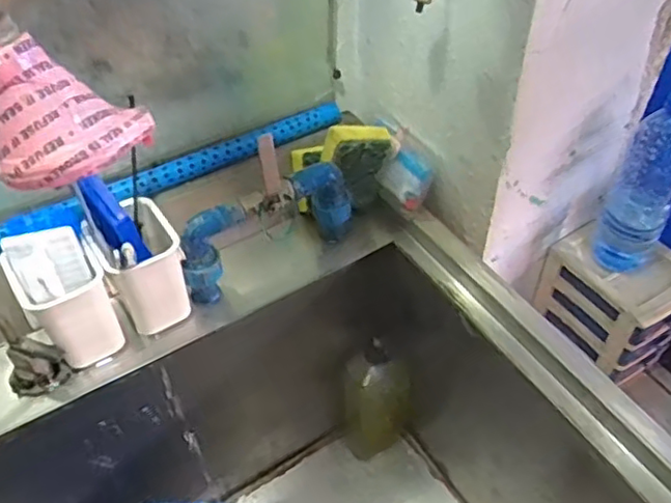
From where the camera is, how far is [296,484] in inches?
39.28

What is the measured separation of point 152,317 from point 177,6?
1.032 feet

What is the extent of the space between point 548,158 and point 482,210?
0.306 ft

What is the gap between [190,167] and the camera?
30.40 inches

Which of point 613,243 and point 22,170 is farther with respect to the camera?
point 613,243

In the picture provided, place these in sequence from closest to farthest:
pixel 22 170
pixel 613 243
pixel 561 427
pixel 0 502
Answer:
pixel 22 170 → pixel 561 427 → pixel 613 243 → pixel 0 502

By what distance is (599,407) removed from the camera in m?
0.623

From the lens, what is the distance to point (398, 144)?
784 mm

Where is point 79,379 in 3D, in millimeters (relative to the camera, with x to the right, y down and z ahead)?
(-257, 129, 689)

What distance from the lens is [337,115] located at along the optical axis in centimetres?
84.8

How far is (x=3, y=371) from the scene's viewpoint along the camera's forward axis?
27.14 inches

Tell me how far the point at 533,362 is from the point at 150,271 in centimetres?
39.8

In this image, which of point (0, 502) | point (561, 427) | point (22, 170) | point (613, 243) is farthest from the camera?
point (0, 502)

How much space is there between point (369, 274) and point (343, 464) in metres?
0.380

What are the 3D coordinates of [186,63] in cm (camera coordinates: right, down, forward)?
(-15.7, -20.0, 71.5)

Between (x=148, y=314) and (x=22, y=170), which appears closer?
(x=22, y=170)

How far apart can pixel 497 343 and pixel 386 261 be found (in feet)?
0.600

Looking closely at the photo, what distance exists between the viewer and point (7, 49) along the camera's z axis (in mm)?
276

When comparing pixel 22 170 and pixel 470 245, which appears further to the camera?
pixel 470 245

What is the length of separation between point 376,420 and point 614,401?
42.1cm

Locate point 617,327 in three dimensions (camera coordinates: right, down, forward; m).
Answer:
(0.383, 0.103, 0.854)

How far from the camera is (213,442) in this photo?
1.006m

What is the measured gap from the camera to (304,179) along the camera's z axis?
2.363 ft
